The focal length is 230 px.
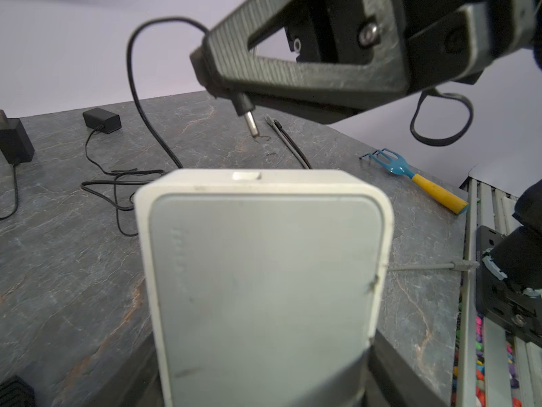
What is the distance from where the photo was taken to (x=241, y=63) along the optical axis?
8.2cm

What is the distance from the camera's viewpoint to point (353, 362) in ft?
0.235

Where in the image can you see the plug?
(248, 119)

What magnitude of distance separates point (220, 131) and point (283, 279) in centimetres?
48.6

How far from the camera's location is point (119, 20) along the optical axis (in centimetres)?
46.7

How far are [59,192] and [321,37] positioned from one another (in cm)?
35.7

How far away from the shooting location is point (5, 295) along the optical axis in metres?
0.192

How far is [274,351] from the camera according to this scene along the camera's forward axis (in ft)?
0.226

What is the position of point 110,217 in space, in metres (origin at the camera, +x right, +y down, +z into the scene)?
(-0.202, 0.016, 0.275)

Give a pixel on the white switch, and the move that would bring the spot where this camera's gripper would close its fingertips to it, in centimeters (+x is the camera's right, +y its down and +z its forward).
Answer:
(259, 282), offset (0.3, -2.9, -3.1)

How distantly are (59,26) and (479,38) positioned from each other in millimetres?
618

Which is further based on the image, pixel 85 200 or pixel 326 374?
pixel 85 200

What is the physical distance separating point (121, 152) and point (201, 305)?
406 millimetres

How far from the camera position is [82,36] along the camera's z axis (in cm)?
43.0

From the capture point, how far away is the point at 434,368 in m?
0.233

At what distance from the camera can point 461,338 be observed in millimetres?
268

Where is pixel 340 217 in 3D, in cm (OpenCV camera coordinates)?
(1.8, 0.3, 6.1)

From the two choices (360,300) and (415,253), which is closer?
(360,300)

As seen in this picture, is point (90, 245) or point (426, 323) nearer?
point (90, 245)
